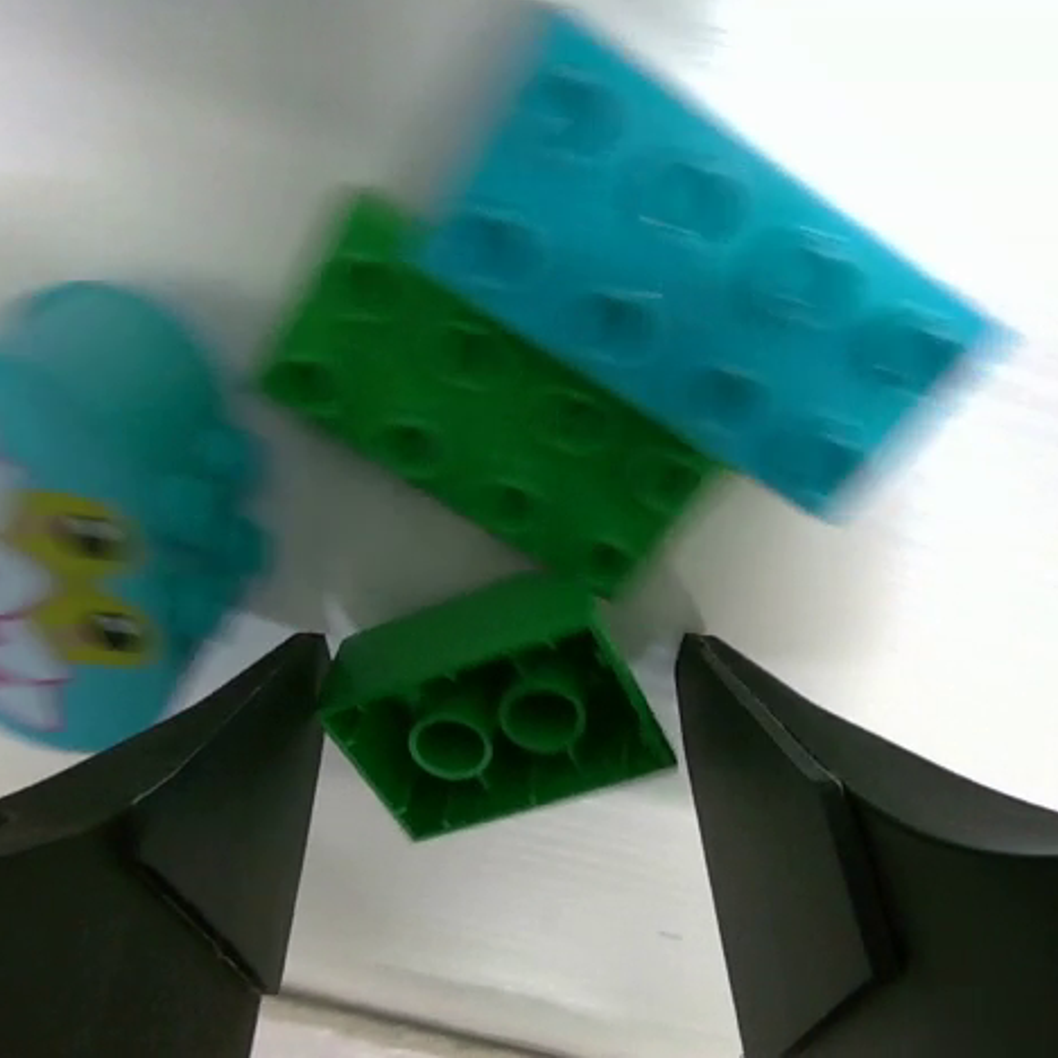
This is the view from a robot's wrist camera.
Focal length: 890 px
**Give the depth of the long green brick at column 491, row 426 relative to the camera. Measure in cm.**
Its depth is about 12.1 cm.

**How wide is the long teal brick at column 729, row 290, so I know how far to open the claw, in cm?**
Just about 3.0 cm.

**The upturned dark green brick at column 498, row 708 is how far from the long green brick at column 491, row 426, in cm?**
About 4.2 cm.

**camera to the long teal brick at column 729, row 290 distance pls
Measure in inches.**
4.0 in.

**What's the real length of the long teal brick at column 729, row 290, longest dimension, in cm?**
It's 6.0 cm long.

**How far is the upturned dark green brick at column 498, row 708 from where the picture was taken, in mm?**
Looks like 131 mm.

